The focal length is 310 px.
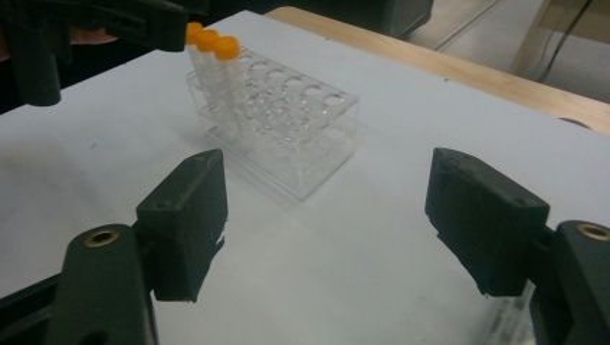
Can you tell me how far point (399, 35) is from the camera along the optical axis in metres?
1.650

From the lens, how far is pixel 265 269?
0.248 m

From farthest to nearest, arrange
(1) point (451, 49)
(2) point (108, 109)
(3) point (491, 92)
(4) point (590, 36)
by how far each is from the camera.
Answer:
(1) point (451, 49) → (4) point (590, 36) → (3) point (491, 92) → (2) point (108, 109)

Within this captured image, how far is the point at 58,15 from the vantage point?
14.9cm

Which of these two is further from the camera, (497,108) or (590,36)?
(590,36)

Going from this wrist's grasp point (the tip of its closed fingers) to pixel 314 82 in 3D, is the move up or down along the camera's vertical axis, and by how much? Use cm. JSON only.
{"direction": "up", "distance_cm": 9.1}

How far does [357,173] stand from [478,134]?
5.78 inches

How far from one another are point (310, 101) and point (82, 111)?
316 millimetres

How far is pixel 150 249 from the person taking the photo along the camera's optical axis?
0.225 feet

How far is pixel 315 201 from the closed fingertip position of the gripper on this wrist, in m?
0.179

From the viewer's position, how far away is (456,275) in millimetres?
238

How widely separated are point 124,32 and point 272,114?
12.7 cm

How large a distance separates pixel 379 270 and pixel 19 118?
0.468 metres

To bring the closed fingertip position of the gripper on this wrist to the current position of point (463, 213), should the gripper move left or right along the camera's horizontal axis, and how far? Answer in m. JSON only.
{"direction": "right", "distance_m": 0.034}

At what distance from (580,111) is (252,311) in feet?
1.503

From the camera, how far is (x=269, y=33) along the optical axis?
525mm

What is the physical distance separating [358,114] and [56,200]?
329 mm

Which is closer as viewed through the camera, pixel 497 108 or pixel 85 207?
pixel 85 207

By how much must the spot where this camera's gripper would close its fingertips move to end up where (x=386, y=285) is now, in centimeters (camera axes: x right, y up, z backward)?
(5.3, -7.9, -12.3)

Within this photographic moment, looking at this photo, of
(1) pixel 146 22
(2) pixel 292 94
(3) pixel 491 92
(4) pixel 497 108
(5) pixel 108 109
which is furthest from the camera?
(3) pixel 491 92

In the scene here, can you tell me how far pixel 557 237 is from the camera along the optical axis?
6.7 cm

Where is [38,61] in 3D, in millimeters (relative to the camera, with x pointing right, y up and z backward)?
(-193, 81, -225)

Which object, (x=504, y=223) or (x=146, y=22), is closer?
(x=504, y=223)

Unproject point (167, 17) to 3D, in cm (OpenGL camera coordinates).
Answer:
(-7.0, 7.9, -15.9)

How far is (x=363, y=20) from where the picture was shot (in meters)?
1.508

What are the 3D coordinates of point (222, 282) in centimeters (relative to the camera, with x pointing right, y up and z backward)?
(-6.4, -8.6, -24.2)

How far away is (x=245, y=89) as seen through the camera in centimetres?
28.9
